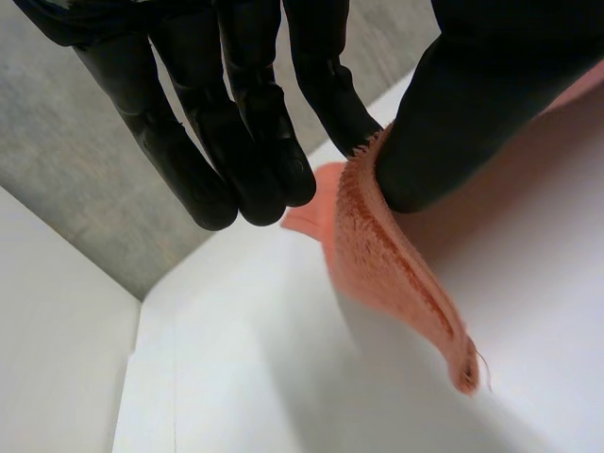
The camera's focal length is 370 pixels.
Operator: Need depth of the spot at (107, 120) from the camera. Measure in inches. Tell me briefly.
Robot: Around 20.6 inches.
Operator: Which object has the greater depth, the spot at (106, 97) or the spot at (190, 363)? Tell me briefly.
Robot: It would be the spot at (106, 97).
Operator: Depth estimate for the spot at (199, 404), please. Measure in inches. Tell me briefly.
Robot: Roughly 11.7 inches.
Operator: Looking at this photo, is the spot at (305, 352) or the spot at (197, 277) farther from where the picture was taken? Tell me briefly.
Robot: The spot at (197, 277) is further.
Operator: Along the viewing direction, how far away is the spot at (249, 340) (inches)? Tell me briefly.
Robot: Its depth is about 12.5 inches.
